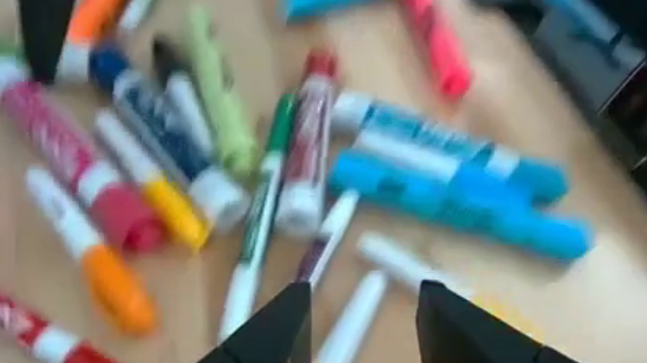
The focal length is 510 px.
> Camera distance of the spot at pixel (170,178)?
Around 0.214 meters
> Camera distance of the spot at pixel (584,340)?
Around 0.206 meters
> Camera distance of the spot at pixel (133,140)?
Around 0.224 meters
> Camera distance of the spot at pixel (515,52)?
Around 0.352 meters
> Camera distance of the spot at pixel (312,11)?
Around 0.331 meters
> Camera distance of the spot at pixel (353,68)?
Around 0.306 meters
